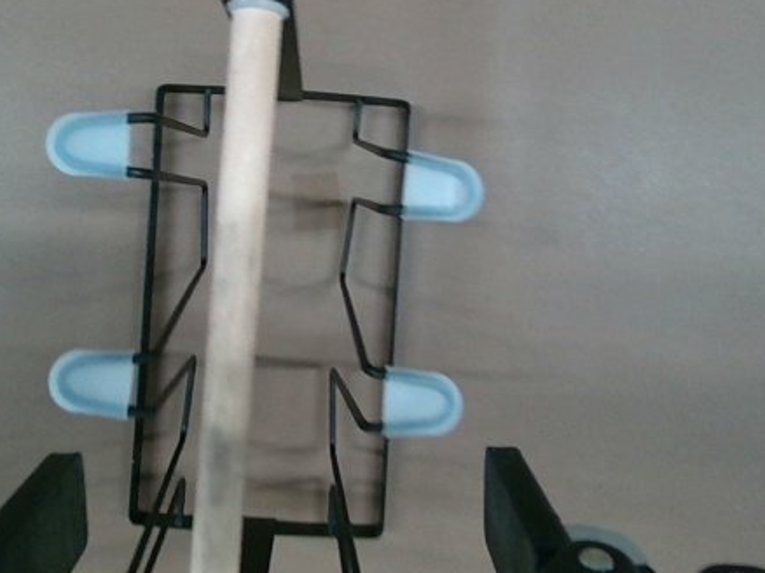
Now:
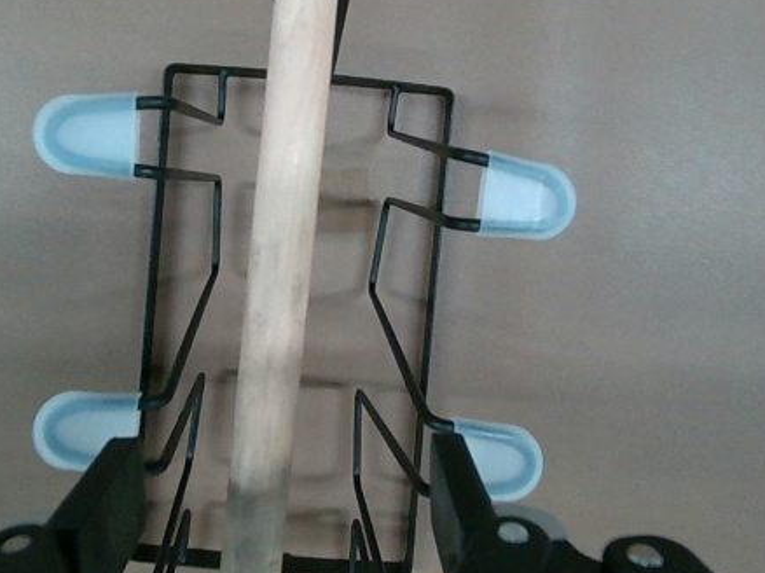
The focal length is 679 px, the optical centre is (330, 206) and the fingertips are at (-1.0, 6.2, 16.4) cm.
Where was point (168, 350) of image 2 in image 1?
[162, 338]
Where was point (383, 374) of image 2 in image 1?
[353, 356]
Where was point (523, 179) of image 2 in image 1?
[438, 172]
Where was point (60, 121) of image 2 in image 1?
[67, 132]
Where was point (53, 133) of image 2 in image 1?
[62, 142]
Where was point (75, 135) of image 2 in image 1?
[79, 143]
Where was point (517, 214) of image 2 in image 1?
[434, 200]
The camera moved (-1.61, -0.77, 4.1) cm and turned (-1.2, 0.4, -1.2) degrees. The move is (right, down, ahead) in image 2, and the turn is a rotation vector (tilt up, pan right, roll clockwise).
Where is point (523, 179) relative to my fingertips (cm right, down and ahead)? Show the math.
In image 1: (438, 172)
Lens distortion: small
With the camera's turn undone = (438, 172) rotated by (1.2, -0.4, 1.2) degrees = (434, 160)
Parallax in x = 434 - 523 = -89 px
Pixels from centre = 434 - 330 = 104 px
Depth = (focal length × move right - pixels from centre × move ahead) / parallax = (679 × (-1.61) - 104 × 4.1) / (-89) = (-1093.19 - 426.4) / (-89) = -1519.59 / (-89) = 17.1 cm
Right of the camera = (x - centre x) × depth / focal length = (523 - 330) × 17.1 / 679 = 4.9 cm
Down from the camera = (y - centre y) × depth / focal length = (179 - 206) × 17.1 / 679 = -0.7 cm
From the fingertips = (right, down, depth) - fingertips = (4.9, -0.7, 17.1) - (-1.0, 6.2, 16.4) = (5.9, -6.9, 0.7) cm
Between the fingers? no
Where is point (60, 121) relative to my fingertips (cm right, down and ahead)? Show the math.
In image 1: (67, 132)
Lens distortion: small
With the camera's turn undone = (67, 132) rotated by (1.2, -0.4, 1.2) degrees = (63, 112)
Parallax in y = 112 - 121 = -9 px, too small to triangulate
Depth ≈ 15.9 cm
Right of the camera = (x - centre x) × depth / focal length = (60 - 330) × 15.9 / 679 = -6.3 cm
Down from the camera = (y - centre y) × depth / focal length = (121 - 206) × 15.9 / 679 = -2.0 cm
From the fingertips = (right, down, depth) - fingertips = (-6.3, -2.0, 15.9) - (-1.0, 6.2, 16.4) = (-5.3, -8.2, -0.5) cm
Between the fingers? no
